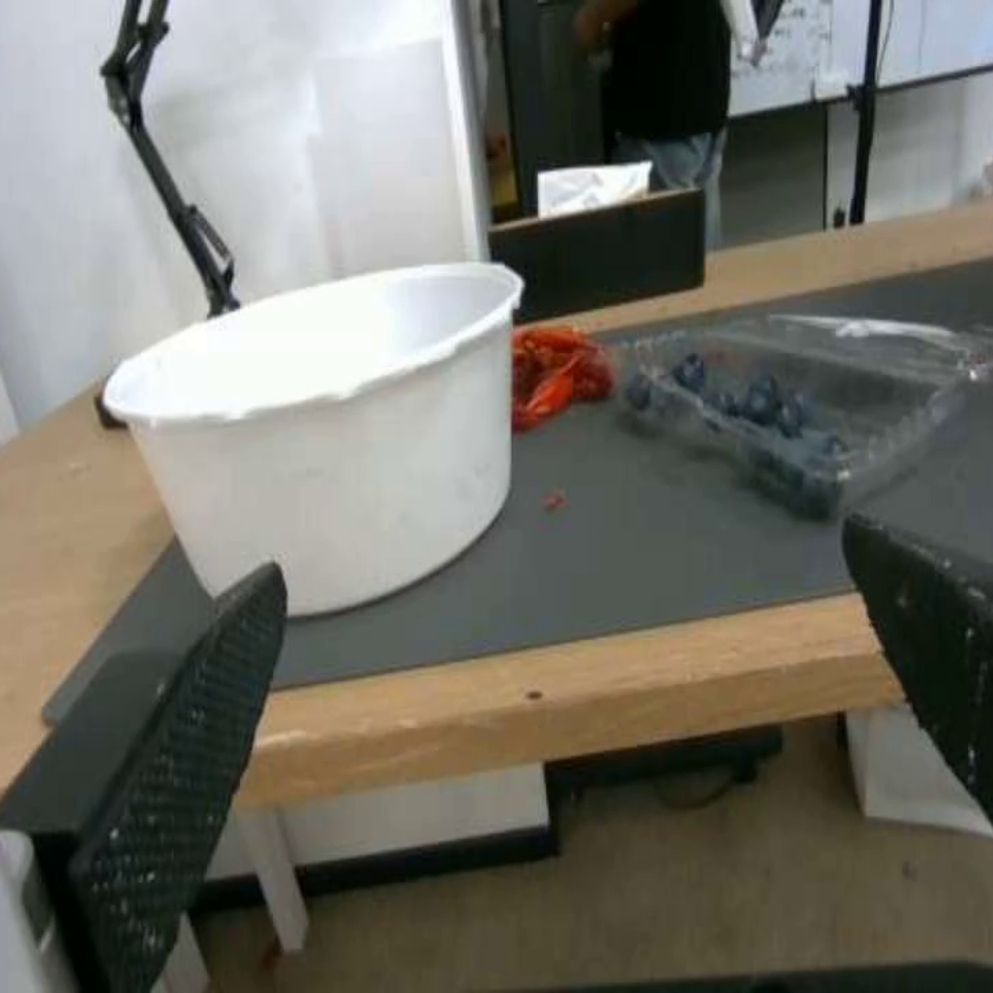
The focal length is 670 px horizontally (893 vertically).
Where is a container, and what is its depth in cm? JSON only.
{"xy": [323, 425], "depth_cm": 28.3}
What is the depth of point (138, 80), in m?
0.703
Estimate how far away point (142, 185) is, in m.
0.843
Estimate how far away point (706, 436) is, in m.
0.409
